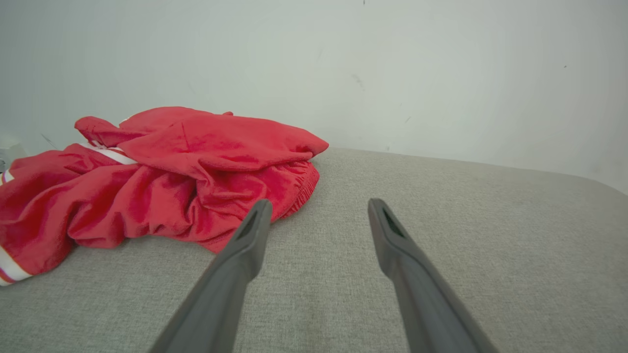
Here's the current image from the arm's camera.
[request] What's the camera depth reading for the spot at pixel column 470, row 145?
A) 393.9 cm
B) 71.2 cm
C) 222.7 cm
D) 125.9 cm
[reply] B
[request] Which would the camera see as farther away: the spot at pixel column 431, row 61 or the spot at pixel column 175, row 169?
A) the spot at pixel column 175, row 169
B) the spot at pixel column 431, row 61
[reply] B
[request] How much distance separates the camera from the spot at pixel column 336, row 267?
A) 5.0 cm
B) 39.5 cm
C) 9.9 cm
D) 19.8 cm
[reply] D
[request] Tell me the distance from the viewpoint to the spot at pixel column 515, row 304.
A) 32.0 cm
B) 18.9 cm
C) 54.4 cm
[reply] B
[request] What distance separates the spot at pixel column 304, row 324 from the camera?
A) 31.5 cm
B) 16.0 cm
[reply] B
